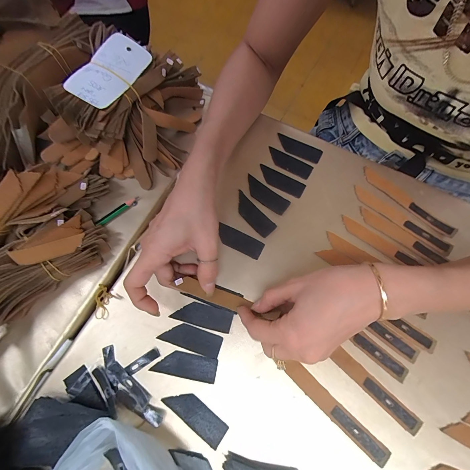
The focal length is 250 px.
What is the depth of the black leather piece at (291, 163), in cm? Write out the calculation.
Edge pixels: (269, 150), (312, 170)
Actual size ≈ 6.4 cm
Apparent size = √((312 - 269)² + (170 - 150)²) = 47 px
Distance from the camera = focal length · actual size / apparent size = 250 · 6.4 / 47 = 34.0 cm
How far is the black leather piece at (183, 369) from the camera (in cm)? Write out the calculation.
Edge pixels: (149, 368), (214, 382)
Actual size ≈ 6.7 cm
Apparent size = √((214 - 149)² + (382 - 368)²) = 66 px
Distance from the camera = focal length · actual size / apparent size = 250 · 6.7 / 66 = 25.4 cm
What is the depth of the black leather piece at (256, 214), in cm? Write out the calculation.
Edge pixels: (238, 191), (276, 228)
Actual size ≈ 6.5 cm
Apparent size = √((276 - 238)² + (228 - 191)²) = 53 px
Distance from the camera = focal length · actual size / apparent size = 250 · 6.5 / 53 = 30.7 cm
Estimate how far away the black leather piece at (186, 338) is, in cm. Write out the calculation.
Edge pixels: (158, 335), (217, 357)
Actual size ≈ 6.6 cm
Apparent size = √((217 - 158)² + (357 - 335)²) = 63 px
Distance from the camera = focal length · actual size / apparent size = 250 · 6.6 / 63 = 26.2 cm
